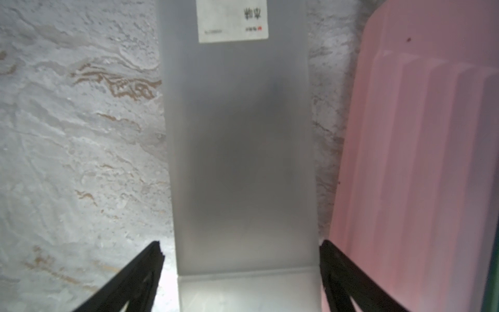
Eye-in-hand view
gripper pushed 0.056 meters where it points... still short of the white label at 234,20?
nope

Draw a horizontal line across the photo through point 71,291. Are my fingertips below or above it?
The fingertips appear above point 71,291 in the photo.

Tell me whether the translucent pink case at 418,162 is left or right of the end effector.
I'd say right.

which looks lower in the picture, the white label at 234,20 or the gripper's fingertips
In the picture, the gripper's fingertips appear lower than the white label at 234,20.

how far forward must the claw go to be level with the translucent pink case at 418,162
22 millimeters.

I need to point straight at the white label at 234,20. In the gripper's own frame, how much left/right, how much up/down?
You'd move 5 millimeters left and 104 millimeters up.

